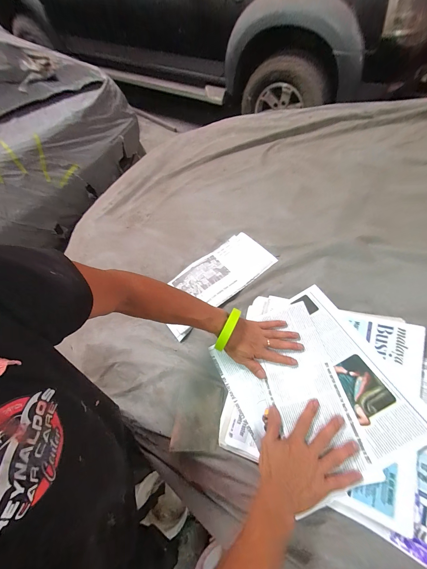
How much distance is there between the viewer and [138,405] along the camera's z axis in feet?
1.73

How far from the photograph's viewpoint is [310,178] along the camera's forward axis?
764 millimetres

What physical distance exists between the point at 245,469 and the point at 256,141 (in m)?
1.15

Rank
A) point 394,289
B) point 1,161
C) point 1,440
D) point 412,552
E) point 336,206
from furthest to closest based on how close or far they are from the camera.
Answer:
point 1,161, point 336,206, point 394,289, point 412,552, point 1,440

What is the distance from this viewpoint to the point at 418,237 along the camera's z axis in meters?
0.54

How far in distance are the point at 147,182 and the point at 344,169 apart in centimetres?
76.7

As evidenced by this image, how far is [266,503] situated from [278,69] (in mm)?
2601

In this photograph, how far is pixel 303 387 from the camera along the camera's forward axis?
0.44 meters

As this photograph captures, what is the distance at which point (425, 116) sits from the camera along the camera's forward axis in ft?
2.84

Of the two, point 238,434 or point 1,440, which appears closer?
point 1,440

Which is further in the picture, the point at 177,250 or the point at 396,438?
the point at 177,250

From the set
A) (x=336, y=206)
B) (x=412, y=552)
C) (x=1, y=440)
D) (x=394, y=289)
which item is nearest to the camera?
(x=1, y=440)

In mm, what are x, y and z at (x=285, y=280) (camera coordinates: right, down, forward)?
(184, -9, 578)

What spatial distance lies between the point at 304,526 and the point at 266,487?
0.12 metres

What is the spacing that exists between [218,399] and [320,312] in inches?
11.40

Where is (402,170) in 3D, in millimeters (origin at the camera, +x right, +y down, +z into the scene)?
(578, -346, 690)

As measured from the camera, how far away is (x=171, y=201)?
2.899ft

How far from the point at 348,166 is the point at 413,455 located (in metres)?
0.80

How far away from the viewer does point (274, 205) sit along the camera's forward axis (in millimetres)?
746

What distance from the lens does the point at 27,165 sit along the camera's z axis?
1293 millimetres

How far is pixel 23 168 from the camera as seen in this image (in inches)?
48.10

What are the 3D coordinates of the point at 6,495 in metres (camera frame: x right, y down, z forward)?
(-0.136, 0.139, 0.149)
